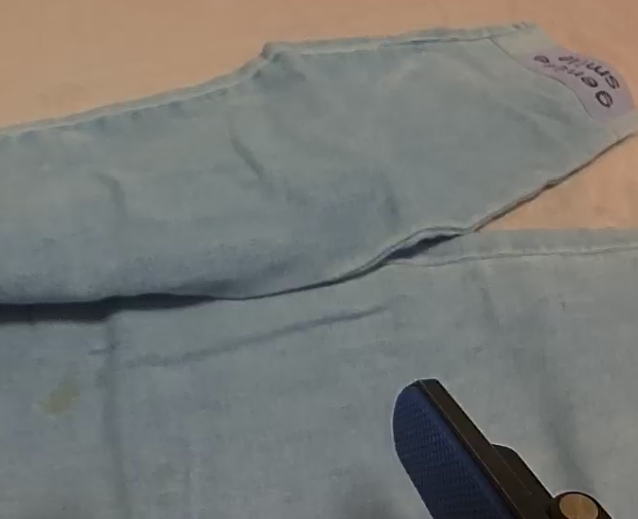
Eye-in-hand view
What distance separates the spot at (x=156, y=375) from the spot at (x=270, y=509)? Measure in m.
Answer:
Somewhere around 0.070 metres.
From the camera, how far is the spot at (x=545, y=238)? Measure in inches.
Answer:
The spot at (x=545, y=238) sits about 10.9 inches away.
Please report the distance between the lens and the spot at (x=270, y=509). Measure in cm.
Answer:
Roughly 18.7 centimetres.
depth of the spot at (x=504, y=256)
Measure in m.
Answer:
I'd estimate 0.267 metres.
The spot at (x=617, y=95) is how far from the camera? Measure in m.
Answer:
0.355 metres from the camera.
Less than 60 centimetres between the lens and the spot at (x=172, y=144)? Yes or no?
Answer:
yes
